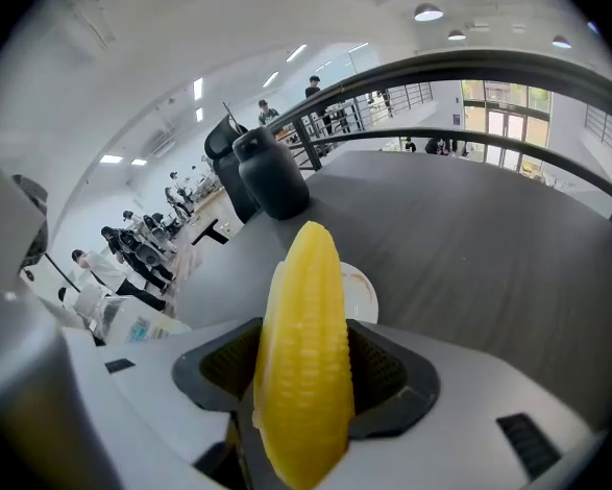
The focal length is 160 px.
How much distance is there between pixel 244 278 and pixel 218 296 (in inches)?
3.13

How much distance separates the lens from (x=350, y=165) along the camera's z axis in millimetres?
458

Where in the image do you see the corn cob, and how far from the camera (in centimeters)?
(301, 318), 8.5 centimeters

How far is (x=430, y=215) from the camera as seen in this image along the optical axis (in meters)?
0.219

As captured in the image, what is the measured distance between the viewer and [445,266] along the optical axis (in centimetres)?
16.1

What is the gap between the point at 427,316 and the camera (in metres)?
0.138

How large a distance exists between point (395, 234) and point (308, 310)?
0.673 ft

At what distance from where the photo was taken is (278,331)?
0.081m

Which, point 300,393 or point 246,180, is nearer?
point 300,393

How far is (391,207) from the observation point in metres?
0.269

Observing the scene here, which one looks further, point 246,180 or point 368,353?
point 246,180

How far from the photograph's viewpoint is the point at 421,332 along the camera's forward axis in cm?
13.1

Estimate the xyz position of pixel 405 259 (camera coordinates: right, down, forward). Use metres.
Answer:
(0.135, 0.019, 0.195)

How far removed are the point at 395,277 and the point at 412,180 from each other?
0.790 feet

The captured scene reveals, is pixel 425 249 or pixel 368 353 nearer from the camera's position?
pixel 368 353

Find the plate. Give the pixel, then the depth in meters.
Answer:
[364,291], 0.188 meters

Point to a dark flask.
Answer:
(273, 177)

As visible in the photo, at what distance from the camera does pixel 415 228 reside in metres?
0.217

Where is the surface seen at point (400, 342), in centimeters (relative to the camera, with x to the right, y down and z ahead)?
(4.5, 4.6, 6.1)

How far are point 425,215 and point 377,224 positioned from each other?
0.083 metres
